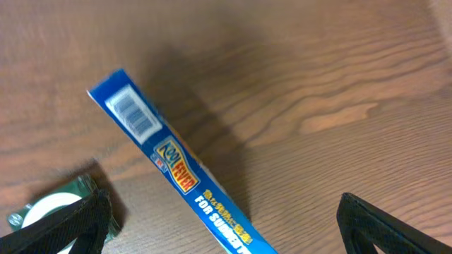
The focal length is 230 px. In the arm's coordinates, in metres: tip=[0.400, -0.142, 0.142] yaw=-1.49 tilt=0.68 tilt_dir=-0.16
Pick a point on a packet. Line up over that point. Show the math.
Packet: pixel (116, 95)
Spot straight below the gripper: (206, 198)
Gap right in the image ≈ -0.060 m
Gap up in the image ≈ 0.063 m
Image right, in the arm's axes = (cos(yaw), sin(yaw)) = (cos(-1.49), sin(-1.49)) = (0.081, -0.997)
Image up, in the arm's axes = (-sin(yaw), cos(yaw)) = (0.997, 0.081)
Move = gap right × image right + gap up × image up = -0.060 × (0.081, -0.997) + 0.063 × (0.997, 0.081) = (0.058, 0.065) m
Goal = tip + move = (0.400, -0.142) + (0.058, 0.065) = (0.458, -0.077) m
Distance to move = √(0.058² + 0.065²) = 0.087 m
Lined up to begin with (within 0.02 m)? 0.087 ≥ 0.02, so no
